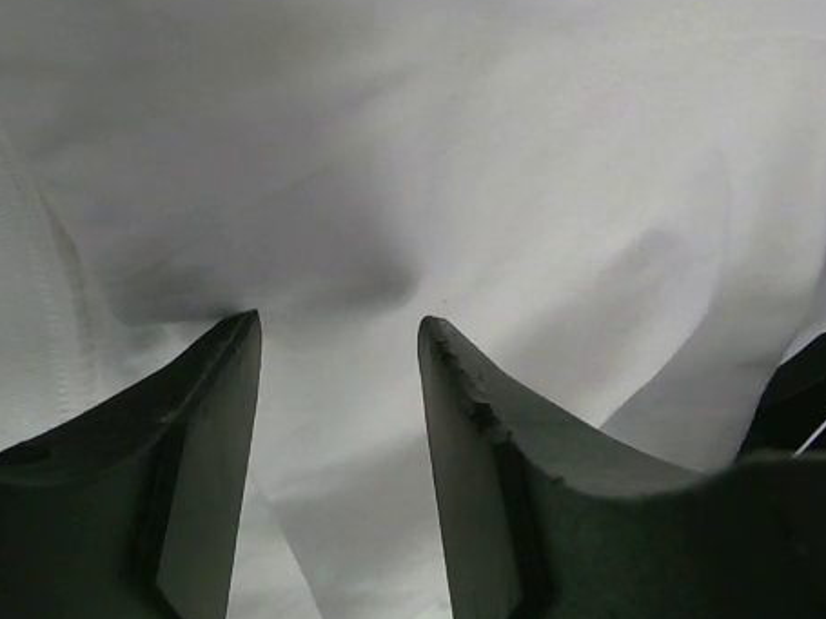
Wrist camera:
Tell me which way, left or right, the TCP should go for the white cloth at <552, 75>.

right

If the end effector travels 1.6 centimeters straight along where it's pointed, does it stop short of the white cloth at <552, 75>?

yes

